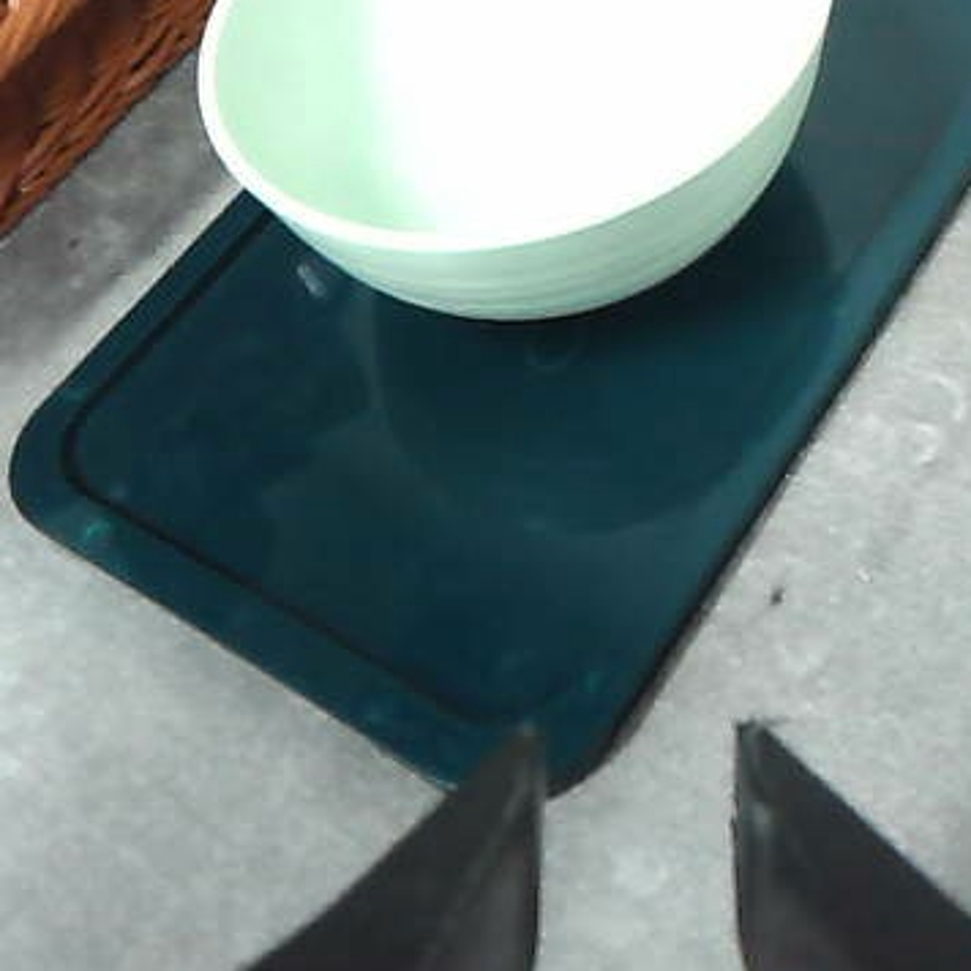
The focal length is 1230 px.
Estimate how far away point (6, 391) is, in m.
0.307
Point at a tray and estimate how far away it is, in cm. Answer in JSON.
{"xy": [462, 527], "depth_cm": 26.2}
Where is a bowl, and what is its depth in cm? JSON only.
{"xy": [511, 64], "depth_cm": 30.9}
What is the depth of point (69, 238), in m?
0.330
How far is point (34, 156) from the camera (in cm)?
32.5
